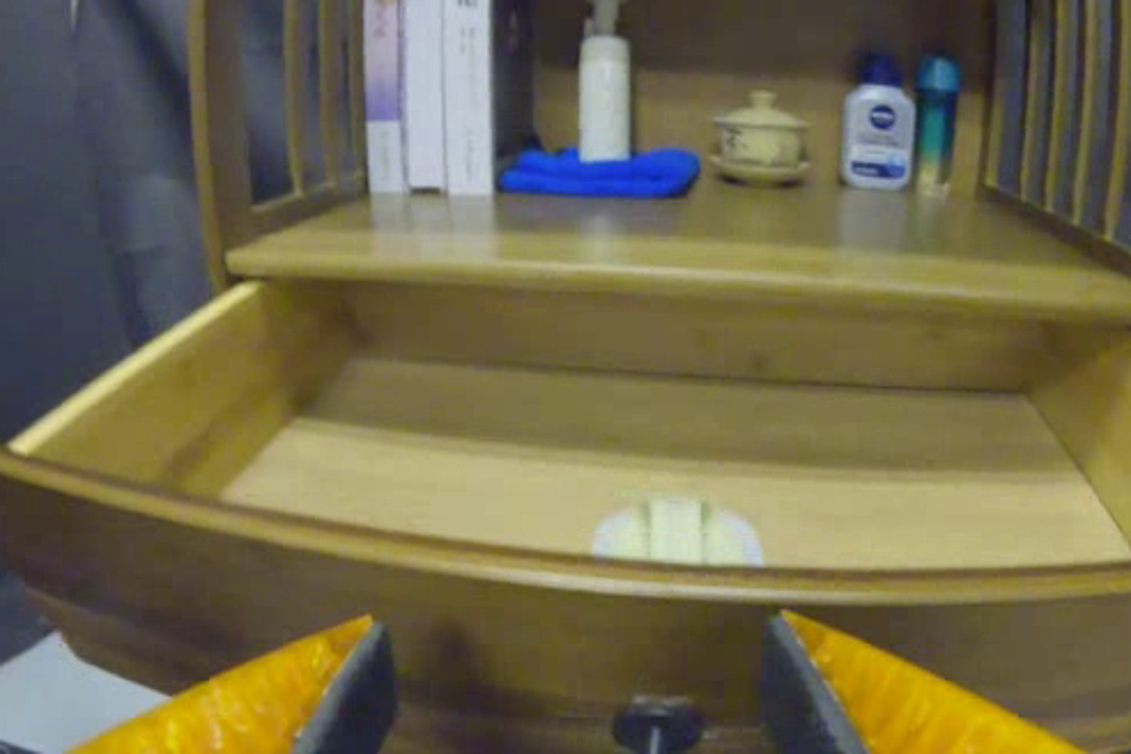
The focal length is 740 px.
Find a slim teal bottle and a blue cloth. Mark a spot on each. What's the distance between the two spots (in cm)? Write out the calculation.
Slim teal bottle: pixel (939, 81), depth ≈ 56.1 cm
Blue cloth: pixel (550, 173), depth ≈ 54.3 cm
Difference across the image ≈ 35.4 cm
Depth difference = 56.1 - 54.3 = 1.8 cm
Total distance = √(difference across the image² + depth difference²) = √(35.4² + 1.8²) = 35.4 cm
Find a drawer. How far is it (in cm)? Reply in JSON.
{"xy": [366, 449], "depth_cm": 39.1}
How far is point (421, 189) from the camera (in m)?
0.55
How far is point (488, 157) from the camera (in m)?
0.53
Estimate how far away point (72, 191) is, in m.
0.90
